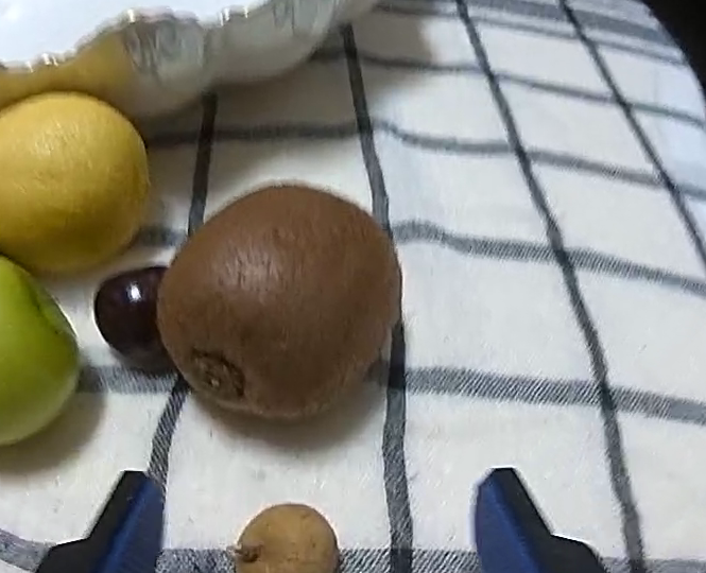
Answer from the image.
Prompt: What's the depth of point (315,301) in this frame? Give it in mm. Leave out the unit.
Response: 143

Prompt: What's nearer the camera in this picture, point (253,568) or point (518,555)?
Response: point (518,555)

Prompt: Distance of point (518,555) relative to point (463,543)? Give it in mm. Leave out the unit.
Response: 65

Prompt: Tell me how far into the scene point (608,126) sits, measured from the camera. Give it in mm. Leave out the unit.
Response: 259

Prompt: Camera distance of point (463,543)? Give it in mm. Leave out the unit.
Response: 151

